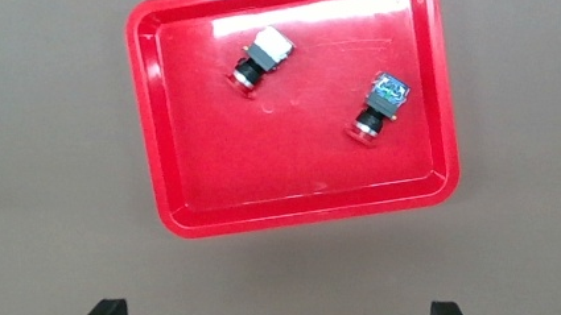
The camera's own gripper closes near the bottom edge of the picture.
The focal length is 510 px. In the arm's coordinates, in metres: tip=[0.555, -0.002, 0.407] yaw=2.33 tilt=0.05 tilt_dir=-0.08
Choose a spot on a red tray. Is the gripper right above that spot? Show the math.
Red tray: at (265, 160)
Where the gripper would land: (319, 129)
Gap right in the image ≈ -0.061 m
Gap up in the image ≈ -0.035 m
Image right, in the arm's axes = (cos(yaw), sin(yaw)) = (cos(2.33), sin(2.33)) = (-0.688, 0.725)
Image up, in the arm's axes = (-sin(yaw), cos(yaw)) = (-0.725, -0.688)
Move = gap right * image right + gap up * image up = -0.061 * (-0.688, 0.725) + (-0.035) * (-0.725, -0.688) = (0.067, -0.020) m
Goal = tip + move = (0.555, -0.002) + (0.067, -0.020) = (0.622, -0.022) m
Length of the move = sqrt(0.067^2 + (-0.020)^2) = 0.070 m
Lined up (within 0.02 m)? 0.070 >= 0.02, so no
